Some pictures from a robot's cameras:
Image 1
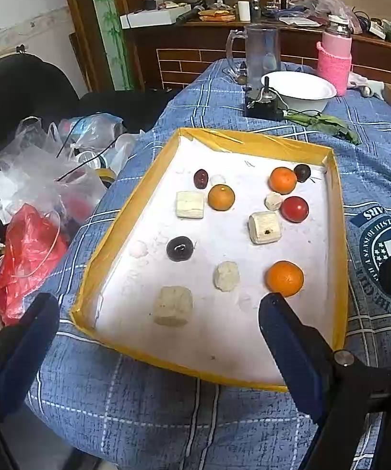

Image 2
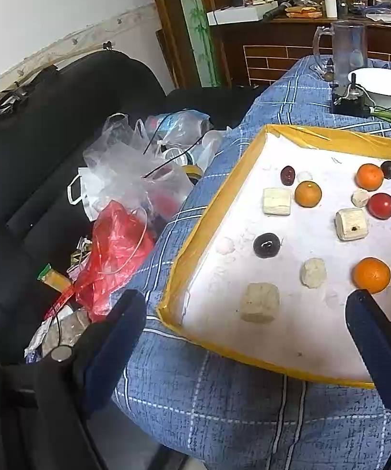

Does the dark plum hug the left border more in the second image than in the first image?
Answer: no
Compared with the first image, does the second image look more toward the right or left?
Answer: left
